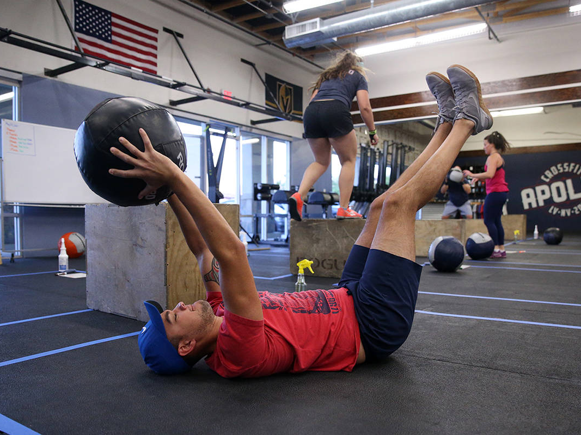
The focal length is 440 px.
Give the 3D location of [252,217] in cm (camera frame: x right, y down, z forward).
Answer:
(-91, 1, 1060)

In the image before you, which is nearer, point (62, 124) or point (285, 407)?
point (285, 407)

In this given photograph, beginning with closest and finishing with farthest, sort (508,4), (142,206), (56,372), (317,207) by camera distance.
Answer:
1. (56,372)
2. (142,206)
3. (508,4)
4. (317,207)

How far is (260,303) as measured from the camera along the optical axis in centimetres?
138

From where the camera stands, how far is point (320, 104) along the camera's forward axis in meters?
3.58

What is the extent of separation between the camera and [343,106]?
354 cm

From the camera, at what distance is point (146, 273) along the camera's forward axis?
2.41 meters

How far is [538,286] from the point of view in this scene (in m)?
3.57

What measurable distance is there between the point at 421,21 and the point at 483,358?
355 inches

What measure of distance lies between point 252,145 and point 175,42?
9.96 feet

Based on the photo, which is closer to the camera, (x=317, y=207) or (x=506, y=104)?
(x=506, y=104)

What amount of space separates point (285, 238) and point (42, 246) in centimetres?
498

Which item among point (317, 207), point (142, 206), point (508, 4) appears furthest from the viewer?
point (317, 207)

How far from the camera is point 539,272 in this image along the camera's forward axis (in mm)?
4434

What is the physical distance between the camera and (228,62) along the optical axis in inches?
371

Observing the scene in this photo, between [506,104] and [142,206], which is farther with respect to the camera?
[506,104]

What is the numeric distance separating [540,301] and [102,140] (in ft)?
9.43

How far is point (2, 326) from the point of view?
2.32 m

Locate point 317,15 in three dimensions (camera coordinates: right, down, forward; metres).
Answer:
(0.57, -4.23, 9.20)

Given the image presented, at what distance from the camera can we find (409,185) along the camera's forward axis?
1674mm

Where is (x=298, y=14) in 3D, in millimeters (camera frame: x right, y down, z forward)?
(158, -4140, 8999)

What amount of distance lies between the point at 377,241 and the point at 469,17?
29.8ft

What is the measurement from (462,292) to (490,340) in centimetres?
134
